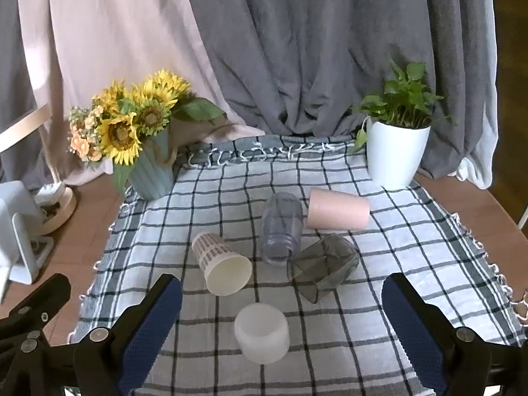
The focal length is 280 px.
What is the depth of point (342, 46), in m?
0.526
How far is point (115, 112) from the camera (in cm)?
41.8
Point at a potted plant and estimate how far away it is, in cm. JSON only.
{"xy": [394, 139], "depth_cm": 50.6}
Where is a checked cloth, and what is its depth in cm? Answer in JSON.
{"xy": [346, 370], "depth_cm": 29.7}
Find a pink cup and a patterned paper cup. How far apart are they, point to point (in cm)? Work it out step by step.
Pink cup: pixel (331, 210), depth: about 46.2 cm
Patterned paper cup: pixel (228, 270), depth: about 37.9 cm
Gap in the image plane: about 17.8 cm
Depth gap = 46.2 - 37.9 = 8.3 cm
Total distance = sqrt(gap in the image plane^2 + depth gap^2) = sqrt(17.8^2 + 8.3^2) = 19.6 cm
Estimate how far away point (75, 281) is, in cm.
41.6
